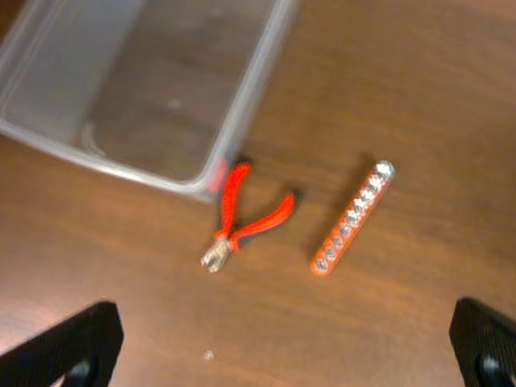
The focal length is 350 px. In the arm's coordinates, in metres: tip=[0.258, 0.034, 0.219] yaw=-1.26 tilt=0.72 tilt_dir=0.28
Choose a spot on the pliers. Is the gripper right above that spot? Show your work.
Pliers: pixel (231, 238)
Where the gripper would land: (282, 297)
Gap right in the image ~ -0.048 m
Gap up in the image ~ 0.053 m
Image right, in the arm's axes = (cos(yaw), sin(yaw)) = (cos(-1.26), sin(-1.26)) = (0.306, -0.952)
Image up, in the arm's axes = (-sin(yaw), cos(yaw)) = (0.952, 0.306)
Move = gap right * image right + gap up * image up = -0.048 * (0.306, -0.952) + 0.053 * (0.952, 0.306) = (0.036, 0.062) m
New position = tip + move = (0.258, 0.034) + (0.036, 0.062) = (0.294, 0.096) m
Length of the move = sqrt(0.036**2 + 0.062**2) = 0.072 m
Lined up (within 0.02 m)? 0.072 >= 0.02, so no
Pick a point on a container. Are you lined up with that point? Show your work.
Container: pixel (124, 80)
Where the gripper would land: (282, 297)
Gap right in the image ~ -0.172 m
Gap up in the image ~ 0.222 m
Image right, in the arm's axes = (cos(yaw), sin(yaw)) = (cos(-1.26), sin(-1.26)) = (0.306, -0.952)
Image up, in the arm's axes = (-sin(yaw), cos(yaw)) = (0.952, 0.306)
Move = gap right * image right + gap up * image up = -0.172 * (0.306, -0.952) + 0.222 * (0.952, 0.306) = (0.159, 0.232) m
New position = tip + move = (0.258, 0.034) + (0.159, 0.232) = (0.417, 0.266) m
Length of the move = sqrt(0.159**2 + 0.232**2) = 0.281 m
Lined up (within 0.02 m)? 0.281 >= 0.02, so no
